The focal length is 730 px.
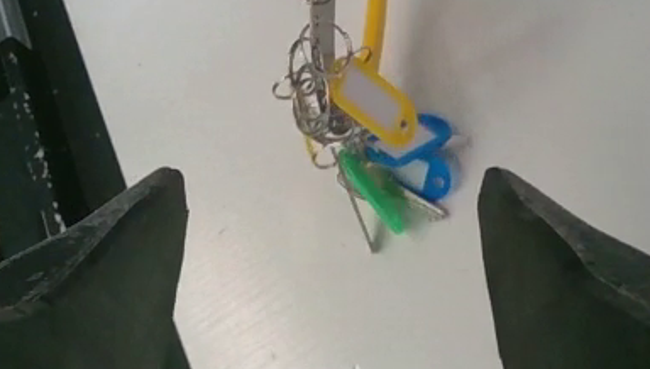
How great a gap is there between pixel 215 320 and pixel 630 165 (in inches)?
7.84

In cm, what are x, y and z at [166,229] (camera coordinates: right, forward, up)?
(-2.8, 13.3, -0.8)

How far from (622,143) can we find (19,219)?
12.42 inches

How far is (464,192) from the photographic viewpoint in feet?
1.08

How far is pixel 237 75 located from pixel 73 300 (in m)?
0.31

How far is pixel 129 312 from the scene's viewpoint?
11.2 centimetres

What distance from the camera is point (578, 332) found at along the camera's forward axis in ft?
0.30

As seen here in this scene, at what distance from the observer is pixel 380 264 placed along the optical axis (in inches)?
13.05

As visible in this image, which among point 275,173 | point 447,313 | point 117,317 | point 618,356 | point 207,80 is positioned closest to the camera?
point 618,356

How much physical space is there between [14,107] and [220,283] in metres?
0.18

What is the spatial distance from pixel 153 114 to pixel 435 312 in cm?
19.0

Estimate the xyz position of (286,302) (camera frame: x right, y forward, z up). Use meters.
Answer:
(-0.017, 0.342, -0.053)

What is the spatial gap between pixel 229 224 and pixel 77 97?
14.1cm

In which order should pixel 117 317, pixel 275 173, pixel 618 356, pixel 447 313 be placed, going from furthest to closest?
pixel 275 173 > pixel 447 313 > pixel 117 317 > pixel 618 356

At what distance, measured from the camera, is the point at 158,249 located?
0.420ft

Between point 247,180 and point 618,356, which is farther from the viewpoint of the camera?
point 247,180

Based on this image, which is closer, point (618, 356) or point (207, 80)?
point (618, 356)

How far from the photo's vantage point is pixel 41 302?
0.08m

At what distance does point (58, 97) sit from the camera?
43.9cm

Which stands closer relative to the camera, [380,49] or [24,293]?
[24,293]

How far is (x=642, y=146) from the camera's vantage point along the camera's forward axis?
30.6cm

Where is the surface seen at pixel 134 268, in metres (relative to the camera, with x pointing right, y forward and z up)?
(-0.029, 0.113, -0.012)

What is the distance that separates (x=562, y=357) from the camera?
9.9 cm
